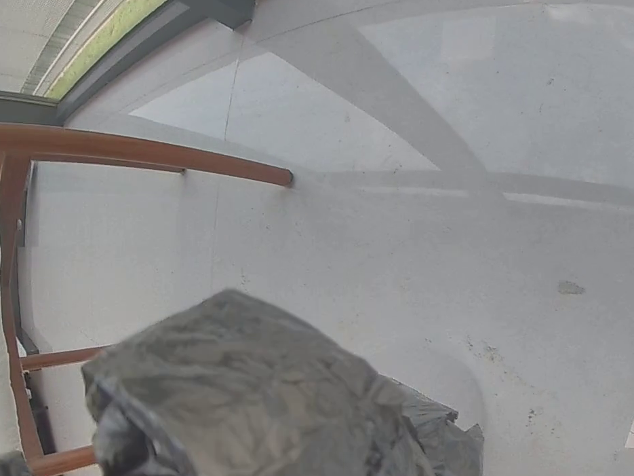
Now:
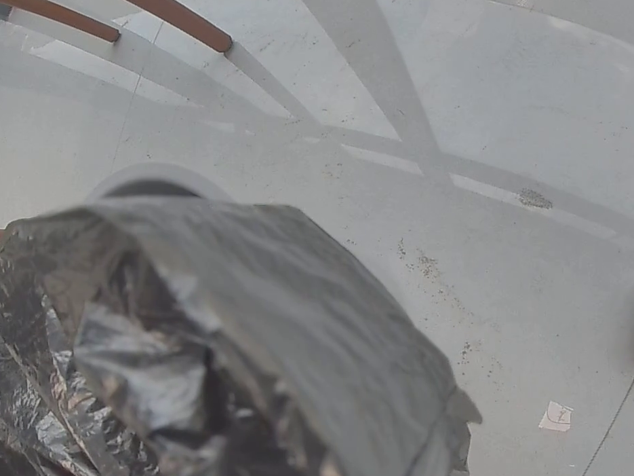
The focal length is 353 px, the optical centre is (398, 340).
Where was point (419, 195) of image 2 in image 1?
[476, 297]
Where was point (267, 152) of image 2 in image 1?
[346, 270]
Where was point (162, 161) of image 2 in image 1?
[256, 279]
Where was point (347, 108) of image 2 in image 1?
[404, 229]
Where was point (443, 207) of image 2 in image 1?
[496, 304]
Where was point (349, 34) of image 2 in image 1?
[391, 160]
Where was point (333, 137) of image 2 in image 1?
[398, 254]
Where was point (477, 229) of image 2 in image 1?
[527, 319]
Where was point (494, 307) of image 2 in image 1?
[549, 378]
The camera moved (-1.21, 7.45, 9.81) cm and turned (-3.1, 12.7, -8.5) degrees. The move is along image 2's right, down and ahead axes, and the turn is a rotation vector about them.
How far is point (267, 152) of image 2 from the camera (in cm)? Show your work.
In image 1: (346, 270)
Lens distortion: too large to triangulate
Depth by eye ≈ 36.7 cm
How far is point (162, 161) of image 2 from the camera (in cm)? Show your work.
In image 1: (256, 279)
Lens distortion: too large to triangulate
Depth by eye ≈ 41.1 cm
